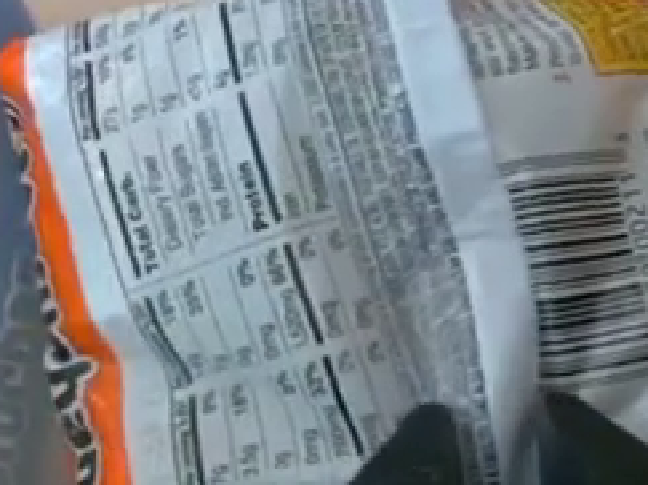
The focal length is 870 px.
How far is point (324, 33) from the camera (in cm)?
10.4
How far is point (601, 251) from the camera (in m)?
0.10
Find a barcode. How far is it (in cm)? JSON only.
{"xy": [601, 347], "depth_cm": 10.1}
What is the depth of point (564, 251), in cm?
10.1
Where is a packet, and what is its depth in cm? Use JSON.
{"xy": [388, 177], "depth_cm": 10.2}
